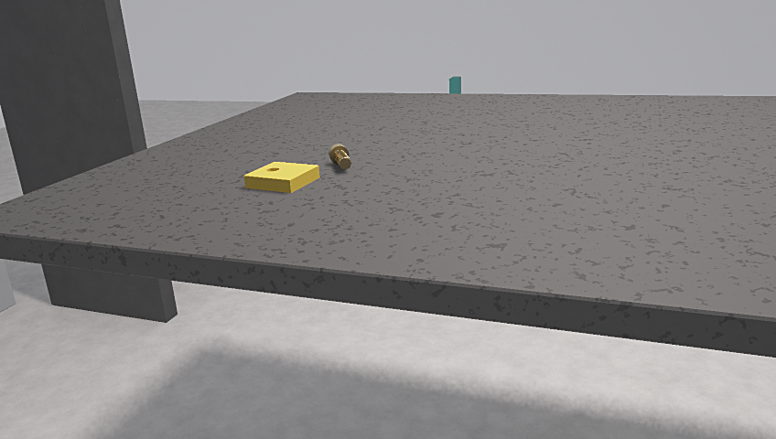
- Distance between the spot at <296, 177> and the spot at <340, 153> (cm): 9
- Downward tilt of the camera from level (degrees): 20
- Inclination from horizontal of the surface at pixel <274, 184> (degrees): 90
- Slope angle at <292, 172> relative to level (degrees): 1
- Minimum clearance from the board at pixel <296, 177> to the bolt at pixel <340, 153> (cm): 3
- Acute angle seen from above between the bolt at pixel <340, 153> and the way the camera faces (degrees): 12
